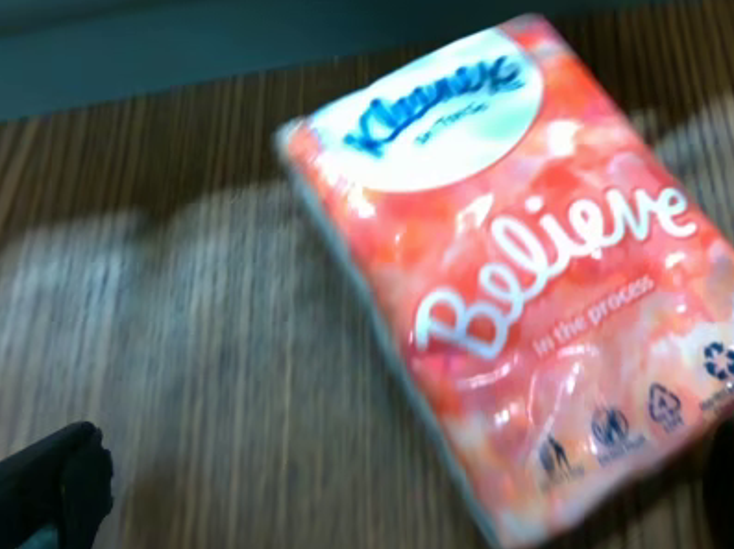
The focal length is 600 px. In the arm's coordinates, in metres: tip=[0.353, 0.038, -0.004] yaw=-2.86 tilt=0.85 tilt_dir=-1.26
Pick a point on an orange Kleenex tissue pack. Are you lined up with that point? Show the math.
Orange Kleenex tissue pack: pixel (546, 259)
Spot straight below the gripper: (404, 458)
Gap right in the image ≈ 0.021 m
Gap up in the image ≈ 0.025 m
Image right, in the arm's axes = (cos(yaw), sin(yaw)) = (cos(-2.86), sin(-2.86)) = (-0.961, -0.278)
Image up, in the arm's axes = (-sin(yaw), cos(yaw)) = (0.278, -0.961)
Move = gap right × image right + gap up × image up = 0.021 × (-0.961, -0.278) + 0.025 × (0.278, -0.961) = (-0.013, -0.030) m
New position = tip + move = (0.353, 0.038) + (-0.013, -0.030) = (0.340, 0.008) m
Length of the move = √((-0.013)² + (-0.030)²) = 0.033 m
Lined up (within 0.02 m)? 0.033 ≥ 0.02, so no
